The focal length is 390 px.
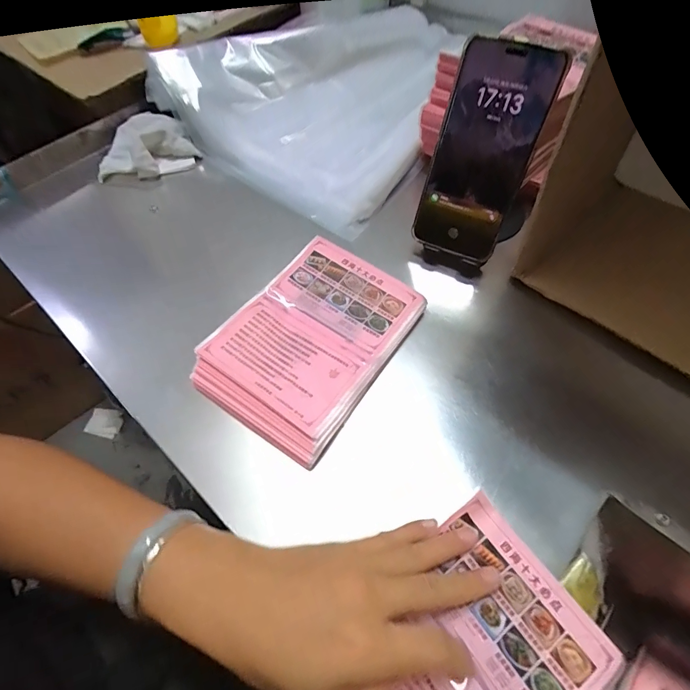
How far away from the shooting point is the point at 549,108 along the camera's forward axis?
0.964 feet

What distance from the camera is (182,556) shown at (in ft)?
0.730

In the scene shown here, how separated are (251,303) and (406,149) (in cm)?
25.4

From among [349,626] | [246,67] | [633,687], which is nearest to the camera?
[349,626]

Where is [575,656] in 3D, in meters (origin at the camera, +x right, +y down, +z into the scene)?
(0.132, 0.178, 0.226)

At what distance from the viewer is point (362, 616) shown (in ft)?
0.650

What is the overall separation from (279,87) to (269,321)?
1.177 feet

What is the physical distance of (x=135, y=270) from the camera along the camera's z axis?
715mm

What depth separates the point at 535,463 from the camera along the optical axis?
0.939 ft

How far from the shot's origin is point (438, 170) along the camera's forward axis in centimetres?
34.7

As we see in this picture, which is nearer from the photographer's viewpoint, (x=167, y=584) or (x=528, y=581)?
(x=167, y=584)

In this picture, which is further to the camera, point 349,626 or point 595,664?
point 595,664

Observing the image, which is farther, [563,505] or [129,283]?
[129,283]

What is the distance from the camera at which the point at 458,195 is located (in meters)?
0.348

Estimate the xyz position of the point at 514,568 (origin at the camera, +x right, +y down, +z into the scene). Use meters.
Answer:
(0.108, 0.142, 0.250)

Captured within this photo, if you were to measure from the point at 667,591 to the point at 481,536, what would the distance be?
0.783 ft

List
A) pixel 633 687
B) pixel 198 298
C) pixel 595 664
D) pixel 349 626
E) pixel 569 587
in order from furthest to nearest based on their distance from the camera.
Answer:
pixel 198 298 → pixel 633 687 → pixel 569 587 → pixel 595 664 → pixel 349 626

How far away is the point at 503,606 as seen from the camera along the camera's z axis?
241mm

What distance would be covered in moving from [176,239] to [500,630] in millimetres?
663

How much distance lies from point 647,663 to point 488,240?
15.03 inches

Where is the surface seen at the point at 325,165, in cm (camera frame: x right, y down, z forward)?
(-2.6, -23.1, 51.0)

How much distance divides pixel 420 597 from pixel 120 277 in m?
0.690

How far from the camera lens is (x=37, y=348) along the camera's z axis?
2.977 feet
